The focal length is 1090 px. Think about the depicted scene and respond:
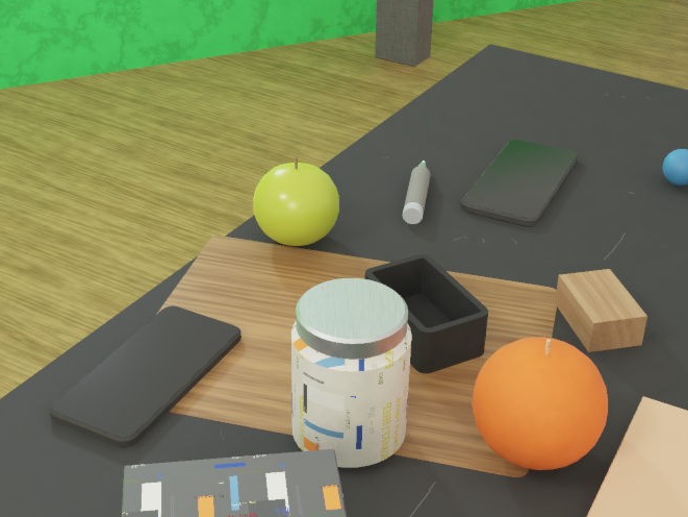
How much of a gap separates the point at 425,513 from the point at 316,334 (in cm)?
12.8

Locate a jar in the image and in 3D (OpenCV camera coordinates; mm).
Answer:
(351, 370), at (4, 66, 641)

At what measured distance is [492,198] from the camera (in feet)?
3.19

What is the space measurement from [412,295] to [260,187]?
0.15 metres

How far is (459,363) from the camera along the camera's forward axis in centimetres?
78.2

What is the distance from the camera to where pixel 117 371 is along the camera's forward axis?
75.5 centimetres

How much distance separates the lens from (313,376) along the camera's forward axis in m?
0.65

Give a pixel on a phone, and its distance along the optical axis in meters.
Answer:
(145,376), 0.751 meters

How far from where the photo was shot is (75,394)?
2.408ft

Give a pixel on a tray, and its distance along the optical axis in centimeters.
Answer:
[434, 309], 83.4 centimeters

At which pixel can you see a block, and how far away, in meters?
[600, 310], 0.795 meters

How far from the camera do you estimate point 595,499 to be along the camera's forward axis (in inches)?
25.18

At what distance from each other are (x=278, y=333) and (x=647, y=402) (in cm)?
26.9

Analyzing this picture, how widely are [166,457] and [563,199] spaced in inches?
18.28

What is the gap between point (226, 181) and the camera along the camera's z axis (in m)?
2.89

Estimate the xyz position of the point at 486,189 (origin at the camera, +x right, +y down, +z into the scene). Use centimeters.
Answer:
(12.9, -6.3, 98.6)

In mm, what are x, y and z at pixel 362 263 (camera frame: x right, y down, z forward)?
(15, 4, 892)

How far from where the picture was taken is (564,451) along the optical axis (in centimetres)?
65.4
